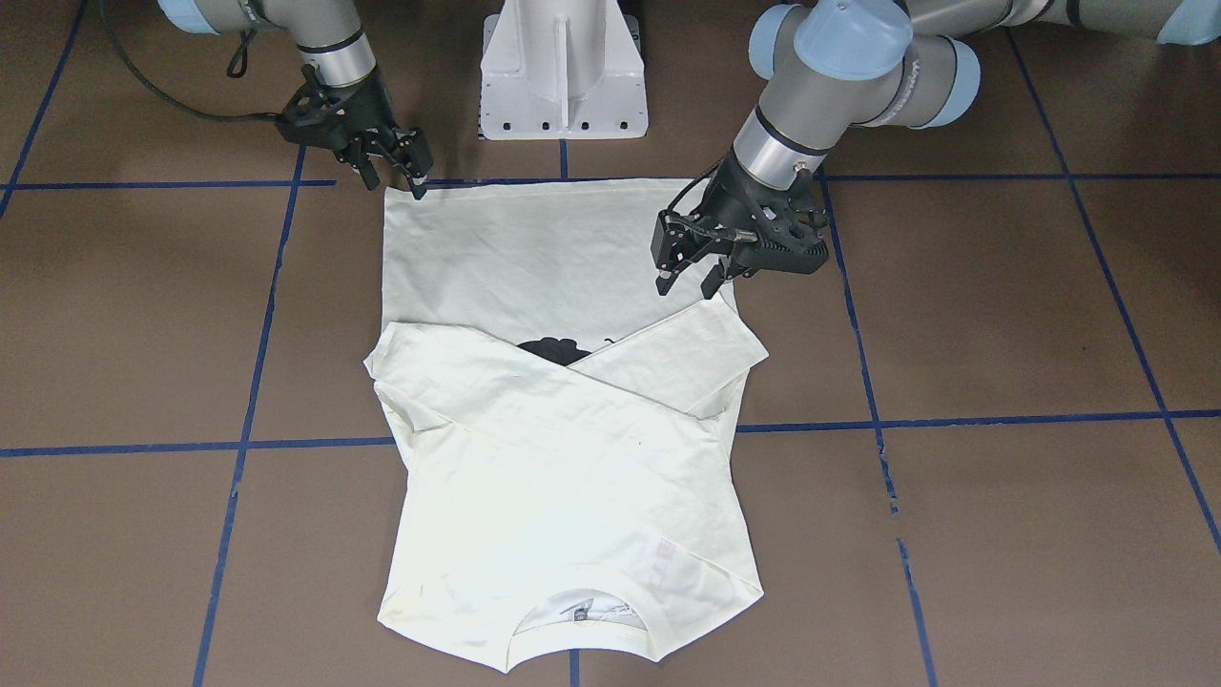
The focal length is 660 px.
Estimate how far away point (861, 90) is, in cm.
50.0
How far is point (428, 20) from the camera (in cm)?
112.7
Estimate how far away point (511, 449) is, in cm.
81.4
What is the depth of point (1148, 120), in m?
1.118
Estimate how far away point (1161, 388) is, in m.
0.896
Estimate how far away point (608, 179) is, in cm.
100.7
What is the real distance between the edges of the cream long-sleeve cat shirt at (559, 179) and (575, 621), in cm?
61.2
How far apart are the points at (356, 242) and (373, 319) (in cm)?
12.6
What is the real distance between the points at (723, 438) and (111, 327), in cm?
81.3
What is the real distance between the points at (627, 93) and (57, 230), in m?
0.850
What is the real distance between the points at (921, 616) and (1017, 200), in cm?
65.6
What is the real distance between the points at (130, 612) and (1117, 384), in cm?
125.6
